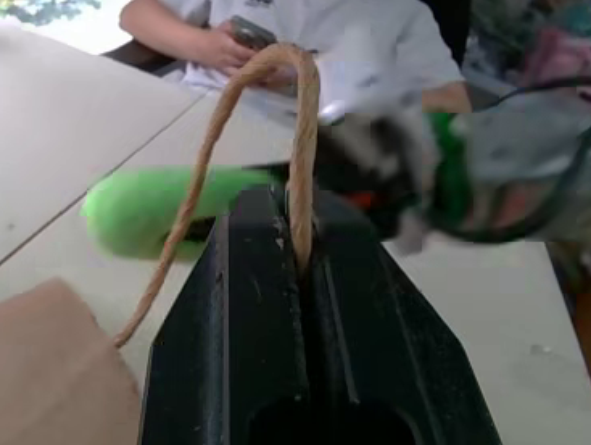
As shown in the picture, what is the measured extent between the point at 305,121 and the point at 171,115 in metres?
0.57

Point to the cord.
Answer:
(301, 147)

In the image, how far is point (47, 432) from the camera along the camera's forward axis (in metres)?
0.27

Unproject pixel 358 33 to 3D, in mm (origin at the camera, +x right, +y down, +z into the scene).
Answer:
(107, -326, 1085)

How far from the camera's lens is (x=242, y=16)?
1099mm

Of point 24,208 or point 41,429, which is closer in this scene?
point 41,429

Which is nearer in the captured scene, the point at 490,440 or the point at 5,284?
the point at 490,440

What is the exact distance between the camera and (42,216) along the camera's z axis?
1.340ft

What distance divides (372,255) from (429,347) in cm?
1.3

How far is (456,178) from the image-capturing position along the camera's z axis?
12.05 inches

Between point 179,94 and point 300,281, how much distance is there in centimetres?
65.3

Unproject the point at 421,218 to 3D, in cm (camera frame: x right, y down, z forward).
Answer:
(5.8, -0.3, 31.0)

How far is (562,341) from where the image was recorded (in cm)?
51.4

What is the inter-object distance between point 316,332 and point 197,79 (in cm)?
100.0

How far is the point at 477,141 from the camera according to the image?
310 millimetres

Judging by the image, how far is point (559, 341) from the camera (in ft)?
1.68

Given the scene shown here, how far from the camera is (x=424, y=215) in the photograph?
1.018ft

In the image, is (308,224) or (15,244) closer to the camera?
(308,224)
